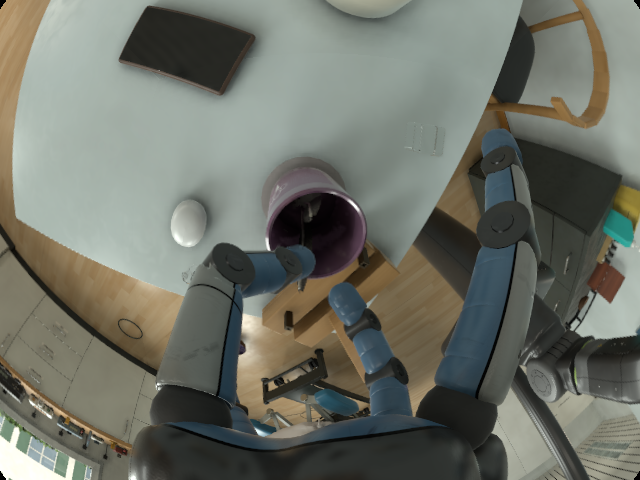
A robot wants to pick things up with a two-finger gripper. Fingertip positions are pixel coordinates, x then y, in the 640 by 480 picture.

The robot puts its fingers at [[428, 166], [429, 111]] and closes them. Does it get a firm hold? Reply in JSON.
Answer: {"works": true}

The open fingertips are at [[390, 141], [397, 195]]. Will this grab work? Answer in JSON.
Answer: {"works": false, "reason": "misses"}

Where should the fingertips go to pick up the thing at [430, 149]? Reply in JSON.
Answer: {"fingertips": [[413, 110], [418, 164]]}

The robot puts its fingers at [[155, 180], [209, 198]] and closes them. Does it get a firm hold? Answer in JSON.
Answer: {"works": false, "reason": "slips"}

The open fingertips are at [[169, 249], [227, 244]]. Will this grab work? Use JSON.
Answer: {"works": false, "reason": "slips"}

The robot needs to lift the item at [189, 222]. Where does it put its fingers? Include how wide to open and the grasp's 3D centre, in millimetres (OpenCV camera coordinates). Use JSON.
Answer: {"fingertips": [[168, 213], [214, 227]], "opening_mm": 64, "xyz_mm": [-158, -24, 263]}

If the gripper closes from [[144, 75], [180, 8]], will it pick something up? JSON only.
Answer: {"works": true}

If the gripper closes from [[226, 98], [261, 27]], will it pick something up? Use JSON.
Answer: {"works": false, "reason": "off_balance"}

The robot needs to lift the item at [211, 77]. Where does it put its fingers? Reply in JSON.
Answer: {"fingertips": [[164, 81], [202, 13]]}

